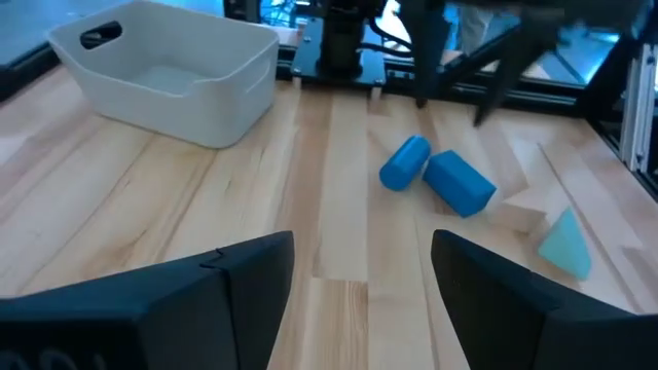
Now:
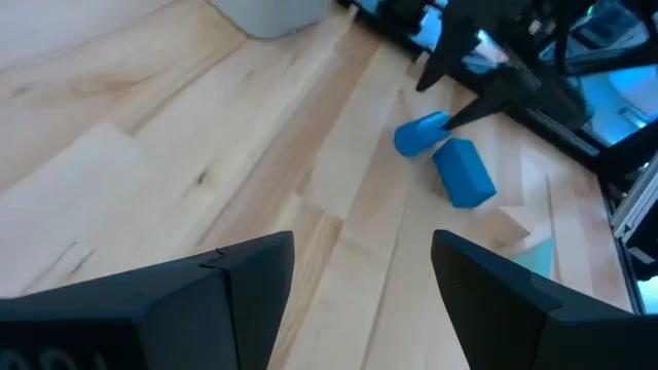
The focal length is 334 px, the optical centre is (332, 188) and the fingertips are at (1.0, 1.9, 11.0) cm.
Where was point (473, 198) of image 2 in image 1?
[476, 204]
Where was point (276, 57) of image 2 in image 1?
[247, 155]
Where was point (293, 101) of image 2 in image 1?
[277, 188]
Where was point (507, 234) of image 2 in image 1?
[525, 222]
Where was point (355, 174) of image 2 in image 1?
[360, 231]
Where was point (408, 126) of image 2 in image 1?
[390, 162]
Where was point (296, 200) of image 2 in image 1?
[316, 282]
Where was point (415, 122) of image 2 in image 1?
[395, 155]
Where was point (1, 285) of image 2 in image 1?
out of view
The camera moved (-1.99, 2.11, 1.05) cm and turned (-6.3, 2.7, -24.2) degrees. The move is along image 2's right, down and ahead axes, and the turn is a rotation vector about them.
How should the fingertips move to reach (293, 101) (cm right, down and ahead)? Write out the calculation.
Same point in image 1: (277, 188)
Lens distortion: small
Corrected for the turn = (277, 188) rotated by (6.3, -2.7, 24.2) degrees = (273, 126)
Disparity in y = 126 − 101 = 25 px
Pixels from centre = 126 − 188 = -62 px
Depth = (focal length × move down − pixels from centre × move ahead) / disparity = (334 × 2.11 − (-62) × 1.05) / 25 = (704.74 − (-65.1)) / 25 = 769.84 / 25 = 30.8 cm
Right of the camera = (x − centre x) × depth / focal length = (293 − 332) × 30.8 / 334 = -3.6 cm
Down from the camera = (y − centre y) × depth / focal length = (101 − 188) × 30.8 / 334 = -8.0 cm
From the fingertips = (right, down, depth) − fingertips = (-3.6, -8.0, 30.8) − (1.0, 1.9, 11.0) = (-4.6, -9.9, 19.8) cm
Would closing now pinch that exact spot? no
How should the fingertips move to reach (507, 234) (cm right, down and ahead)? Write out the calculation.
Same point in image 1: (525, 222)
Lens distortion: small
Corrected for the turn = (525, 222) rotated by (6.3, -2.7, 24.2) degrees = (480, 256)
Disparity in x = 480 − 507 = -27 px
Pixels from centre = 480 − 332 = 148 px
Depth = (focal length × move right − pixels from centre × move ahead) / disparity = (334 × (-1.99) − 148 × 1.05) / (-27) = (-664.66 − 155.4) / (-27) = -820.06 / (-27) = 30.4 cm
Right of the camera ≈ 16.1 cm
Down from the camera ≈ 4.3 cm
From the fingertips = (right, down, depth) − fingertips = (16.1, 4.3, 30.4) − (1.0, 1.9, 11.0) = (15.1, 2.4, 19.4) cm
Would closing now pinch that exact spot? no
